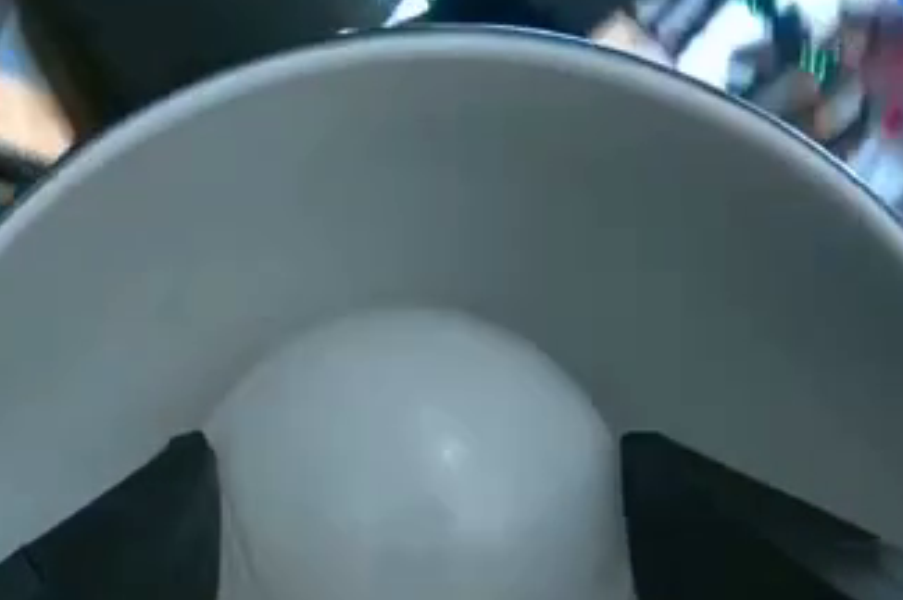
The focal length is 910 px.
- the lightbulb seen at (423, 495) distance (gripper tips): 0.5 cm.
